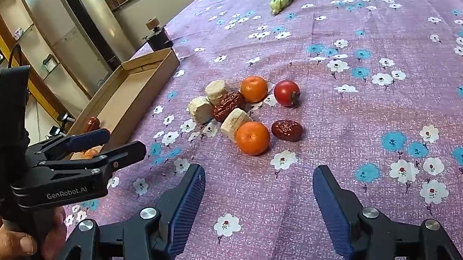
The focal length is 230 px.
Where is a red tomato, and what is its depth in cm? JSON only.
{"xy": [287, 93], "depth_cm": 24.7}
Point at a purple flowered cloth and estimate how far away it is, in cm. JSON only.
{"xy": [416, 90], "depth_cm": 21.3}
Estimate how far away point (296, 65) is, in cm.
30.3
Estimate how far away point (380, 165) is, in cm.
17.7
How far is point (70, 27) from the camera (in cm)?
152.1
